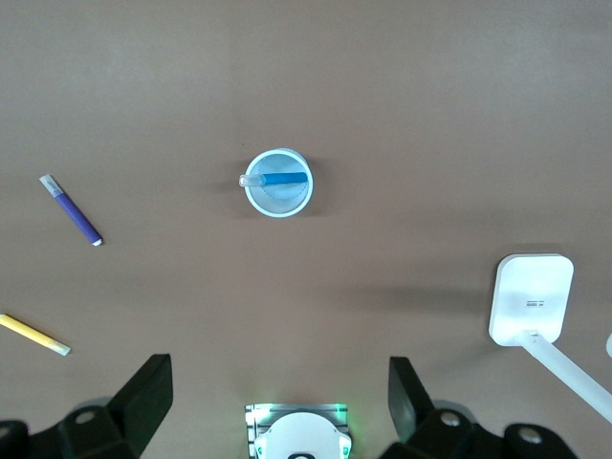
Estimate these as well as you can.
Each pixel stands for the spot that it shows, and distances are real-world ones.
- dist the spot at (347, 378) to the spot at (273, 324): 6.9 inches.
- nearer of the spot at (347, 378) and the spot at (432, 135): The spot at (432, 135).
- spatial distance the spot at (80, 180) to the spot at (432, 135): 21.9 inches.
